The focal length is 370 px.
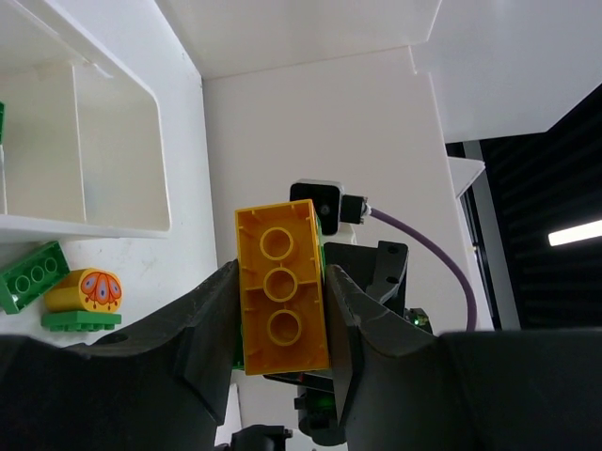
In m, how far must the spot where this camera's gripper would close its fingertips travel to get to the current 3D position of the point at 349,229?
0.169

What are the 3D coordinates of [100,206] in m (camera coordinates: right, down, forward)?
(-0.192, -0.023, 0.346)

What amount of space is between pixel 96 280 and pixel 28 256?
5.8 cm

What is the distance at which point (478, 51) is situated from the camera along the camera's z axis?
93.9cm

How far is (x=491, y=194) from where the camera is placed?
153.84 inches

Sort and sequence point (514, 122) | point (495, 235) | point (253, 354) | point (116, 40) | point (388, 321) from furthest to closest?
point (495, 235) → point (514, 122) → point (116, 40) → point (253, 354) → point (388, 321)

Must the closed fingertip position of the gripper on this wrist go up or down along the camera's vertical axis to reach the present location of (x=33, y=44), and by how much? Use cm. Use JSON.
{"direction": "up", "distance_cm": 14.1}

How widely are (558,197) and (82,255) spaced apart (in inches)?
135.63

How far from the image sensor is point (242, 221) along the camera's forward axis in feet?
0.468

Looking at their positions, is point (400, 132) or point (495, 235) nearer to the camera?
point (400, 132)

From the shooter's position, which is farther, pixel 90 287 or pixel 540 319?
pixel 540 319

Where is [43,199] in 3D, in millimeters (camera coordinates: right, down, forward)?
(-188, -23, 264)

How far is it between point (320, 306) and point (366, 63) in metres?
0.873

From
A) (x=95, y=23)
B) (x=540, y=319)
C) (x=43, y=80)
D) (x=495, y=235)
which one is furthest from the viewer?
(x=495, y=235)

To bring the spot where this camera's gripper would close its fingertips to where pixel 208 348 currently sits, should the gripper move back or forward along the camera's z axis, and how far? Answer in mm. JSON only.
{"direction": "back", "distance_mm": 58}

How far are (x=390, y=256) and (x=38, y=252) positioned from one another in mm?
269

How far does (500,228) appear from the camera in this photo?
3.830 meters

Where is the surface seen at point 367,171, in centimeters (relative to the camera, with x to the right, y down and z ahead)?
(14.6, -13.5, 83.5)

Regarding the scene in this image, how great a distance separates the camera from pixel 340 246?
0.898 feet

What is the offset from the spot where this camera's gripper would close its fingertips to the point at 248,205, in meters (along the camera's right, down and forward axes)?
(-0.118, -0.075, 0.693)

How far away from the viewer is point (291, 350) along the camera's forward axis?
13.0cm

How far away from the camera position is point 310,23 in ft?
2.514

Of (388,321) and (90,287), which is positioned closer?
(388,321)

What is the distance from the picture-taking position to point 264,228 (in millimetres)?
143

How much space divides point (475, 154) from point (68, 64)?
425.0 cm

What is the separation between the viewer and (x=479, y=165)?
149.9cm

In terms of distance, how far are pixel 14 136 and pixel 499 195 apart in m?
4.227
